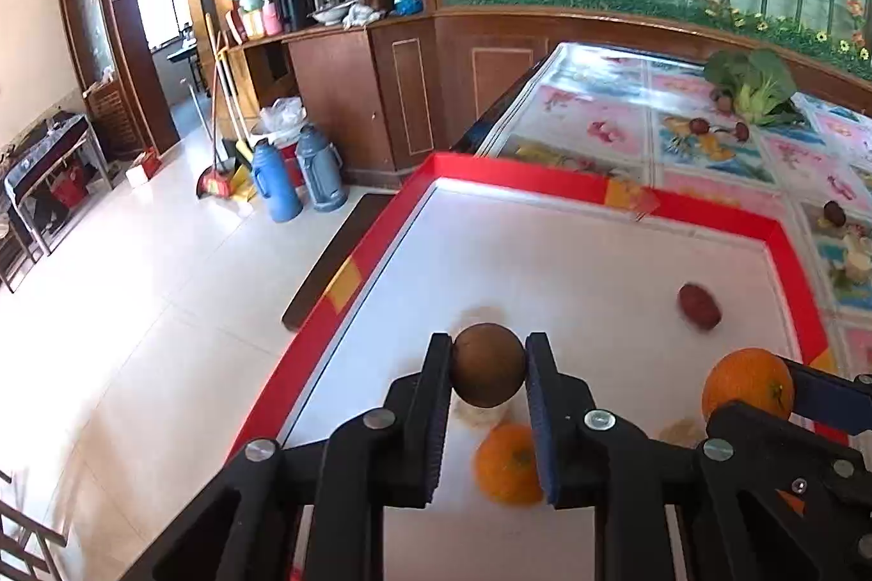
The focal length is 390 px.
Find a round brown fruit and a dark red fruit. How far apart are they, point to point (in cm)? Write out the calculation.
Round brown fruit: at (488, 365), depth ≈ 10.5 cm
Dark red fruit: at (699, 306), depth ≈ 18.9 cm
Offset in the image plane ≈ 11.4 cm
Depth offset = 18.9 - 10.5 = 8.4 cm
Total distance = sqrt(offset in the image plane^2 + depth offset^2) = sqrt(11.4^2 + 8.4^2) = 14.2 cm
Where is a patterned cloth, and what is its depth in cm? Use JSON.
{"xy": [713, 125], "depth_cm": 40.1}
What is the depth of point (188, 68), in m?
2.77
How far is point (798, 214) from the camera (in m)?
0.27
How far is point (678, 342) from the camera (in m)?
0.19
